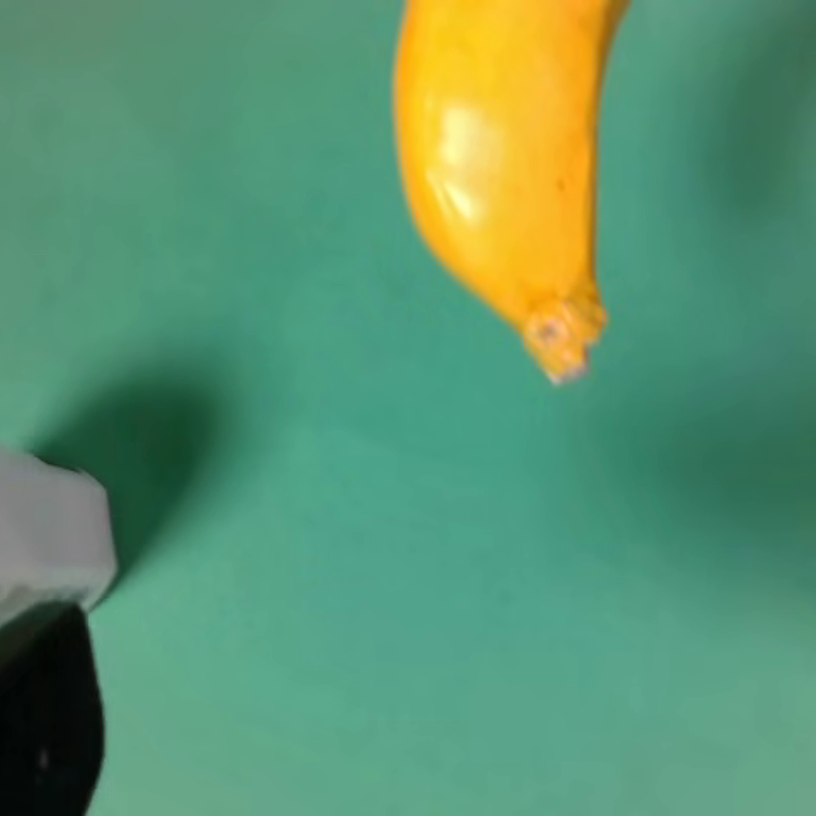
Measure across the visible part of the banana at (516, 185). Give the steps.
Physical size: about 2.8 cm
Endpoints: (402, 178), (596, 191)
Apparent size = sqrt((596 - 402)^2 + (191 - 178)^2) = 194 px
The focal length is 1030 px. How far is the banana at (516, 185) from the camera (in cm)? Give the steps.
Depth = focal length * physical size / apparent size = 1030 * 2.8 / 194 = 14.9 cm
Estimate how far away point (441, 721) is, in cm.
33.8
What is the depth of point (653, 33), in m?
0.379
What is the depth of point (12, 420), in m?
0.362
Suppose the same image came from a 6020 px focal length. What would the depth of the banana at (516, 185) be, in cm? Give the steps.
Depth = focal length * physical size / apparent size = 6020 * 2.8 / 194 = 86.9 cm
